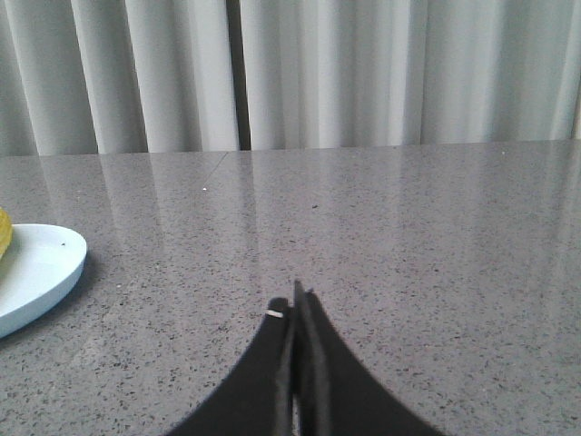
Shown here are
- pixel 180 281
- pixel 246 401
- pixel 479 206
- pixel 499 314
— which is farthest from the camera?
pixel 479 206

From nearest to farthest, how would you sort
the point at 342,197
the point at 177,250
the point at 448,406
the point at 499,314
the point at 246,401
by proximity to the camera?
the point at 246,401 < the point at 448,406 < the point at 499,314 < the point at 177,250 < the point at 342,197

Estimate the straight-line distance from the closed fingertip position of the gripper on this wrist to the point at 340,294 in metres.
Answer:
0.205

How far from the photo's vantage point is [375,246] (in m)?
0.387

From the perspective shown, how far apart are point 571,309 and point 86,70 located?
71.5cm

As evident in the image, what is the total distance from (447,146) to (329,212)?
34.6cm

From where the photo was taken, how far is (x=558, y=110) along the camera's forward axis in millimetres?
700

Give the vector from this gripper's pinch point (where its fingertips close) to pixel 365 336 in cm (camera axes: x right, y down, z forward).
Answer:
(4.4, 4.7, 15.7)

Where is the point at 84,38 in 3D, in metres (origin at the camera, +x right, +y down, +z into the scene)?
(-0.313, -0.260, 0.695)

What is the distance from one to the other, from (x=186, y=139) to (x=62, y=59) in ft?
0.754

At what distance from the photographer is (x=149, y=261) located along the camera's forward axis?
38.0 centimetres

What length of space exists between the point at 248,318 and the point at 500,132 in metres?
0.606

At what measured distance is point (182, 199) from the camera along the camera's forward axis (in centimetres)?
52.7

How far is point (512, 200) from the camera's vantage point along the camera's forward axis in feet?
1.567

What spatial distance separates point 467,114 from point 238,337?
594 millimetres

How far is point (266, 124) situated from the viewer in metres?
0.742

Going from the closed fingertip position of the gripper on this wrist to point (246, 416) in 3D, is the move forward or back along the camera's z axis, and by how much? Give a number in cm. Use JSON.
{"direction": "back", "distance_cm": 5.1}

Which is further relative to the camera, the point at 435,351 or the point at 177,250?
the point at 177,250

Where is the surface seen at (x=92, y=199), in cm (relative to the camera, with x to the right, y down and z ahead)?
(-23.5, -1.0, 54.2)

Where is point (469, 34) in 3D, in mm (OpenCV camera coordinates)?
(274, -259, 678)

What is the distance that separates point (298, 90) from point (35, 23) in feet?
1.378

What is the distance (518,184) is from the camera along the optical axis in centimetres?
52.4

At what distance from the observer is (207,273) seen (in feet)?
1.165

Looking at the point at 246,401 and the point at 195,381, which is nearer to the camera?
the point at 246,401

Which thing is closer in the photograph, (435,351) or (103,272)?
(435,351)

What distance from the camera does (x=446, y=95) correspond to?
2.361ft

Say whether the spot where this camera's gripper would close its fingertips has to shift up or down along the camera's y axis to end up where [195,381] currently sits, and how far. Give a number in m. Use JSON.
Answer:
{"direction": "down", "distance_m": 0.062}
